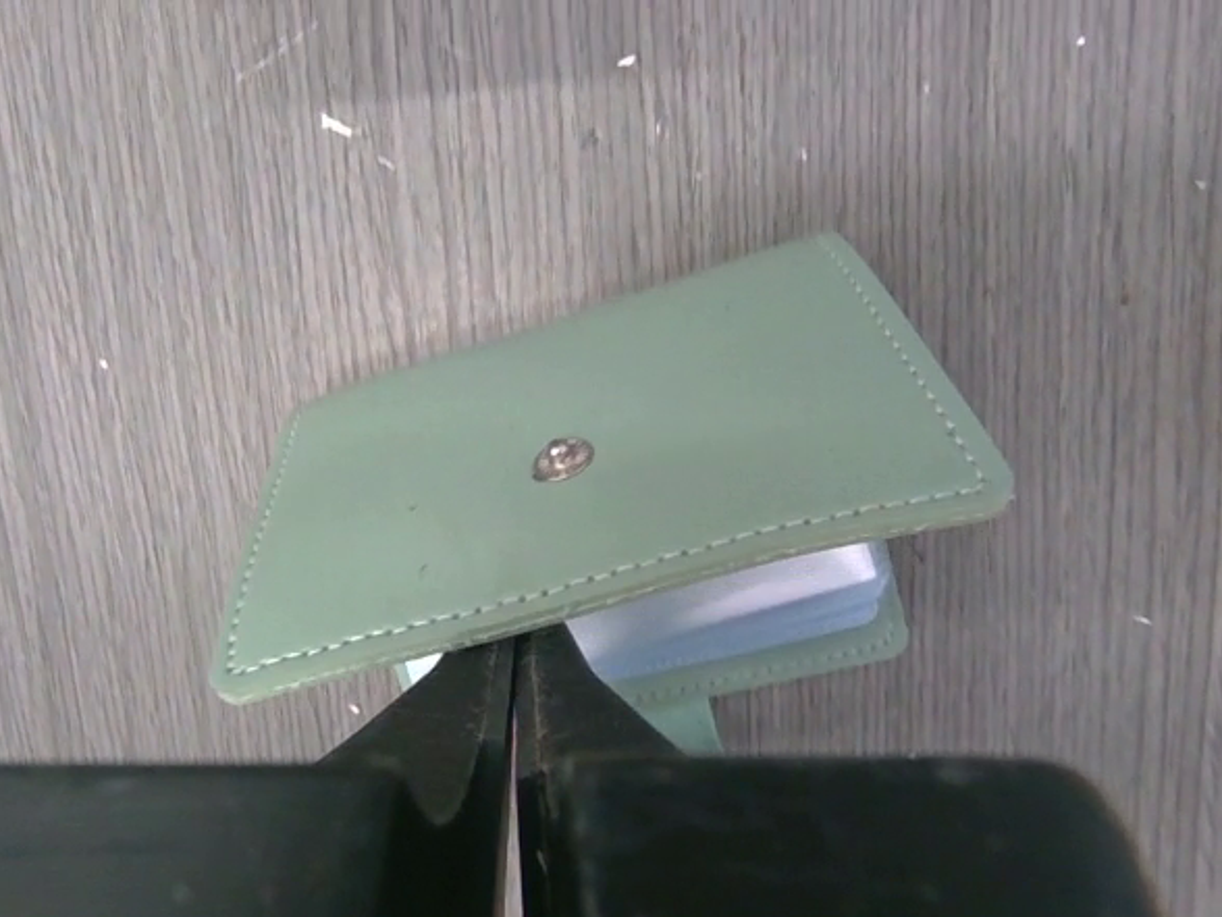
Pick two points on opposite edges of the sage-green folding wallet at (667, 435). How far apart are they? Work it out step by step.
Actual size ≈ 10.2 cm
Opposite edges: (251, 540), (939, 368)
Apparent size = √((939 − 251)² + (540 − 368)²) = 709 px
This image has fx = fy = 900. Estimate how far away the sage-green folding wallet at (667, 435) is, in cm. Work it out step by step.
Depth = focal length × actual size ÷ apparent size = 900 × 10.2 ÷ 709 = 12.9 cm
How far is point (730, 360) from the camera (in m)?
0.14
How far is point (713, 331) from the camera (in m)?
0.14
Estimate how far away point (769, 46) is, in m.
0.16
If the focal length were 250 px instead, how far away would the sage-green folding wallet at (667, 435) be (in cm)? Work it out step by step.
Depth = focal length × actual size ÷ apparent size = 250 × 10.2 ÷ 709 = 3.6 cm
